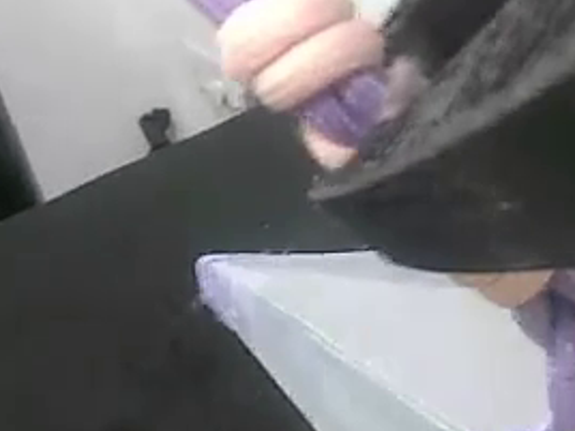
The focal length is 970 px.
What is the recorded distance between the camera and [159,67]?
5.584 feet

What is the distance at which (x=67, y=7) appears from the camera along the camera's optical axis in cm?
160.8

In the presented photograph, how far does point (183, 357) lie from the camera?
0.38 meters

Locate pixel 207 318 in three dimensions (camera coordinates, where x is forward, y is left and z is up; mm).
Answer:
(402, 33, -42)

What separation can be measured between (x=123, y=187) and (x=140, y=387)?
169 millimetres

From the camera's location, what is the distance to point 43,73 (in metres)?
1.63

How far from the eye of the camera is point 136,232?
478 mm

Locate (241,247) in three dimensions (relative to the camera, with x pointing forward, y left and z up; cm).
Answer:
(44.5, 2.1, -1.5)

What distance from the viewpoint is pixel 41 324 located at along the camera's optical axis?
1.397ft

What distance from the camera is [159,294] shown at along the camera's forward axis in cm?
42.5

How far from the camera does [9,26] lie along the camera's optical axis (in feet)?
5.20

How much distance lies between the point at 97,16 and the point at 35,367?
4.284ft

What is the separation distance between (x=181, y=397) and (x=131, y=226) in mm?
142

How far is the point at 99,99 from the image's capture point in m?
1.69

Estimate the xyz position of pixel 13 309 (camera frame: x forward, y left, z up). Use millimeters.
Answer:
(442, 122, -43)
